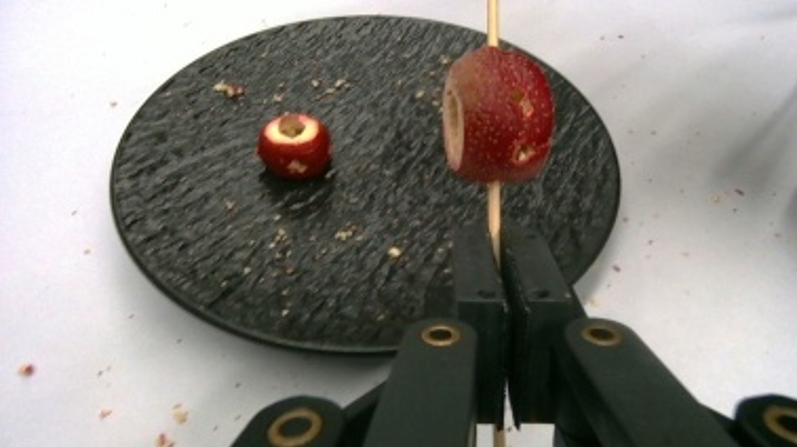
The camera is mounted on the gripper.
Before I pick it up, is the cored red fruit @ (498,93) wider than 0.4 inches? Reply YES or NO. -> YES
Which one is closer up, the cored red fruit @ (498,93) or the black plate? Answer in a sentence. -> That's the cored red fruit.
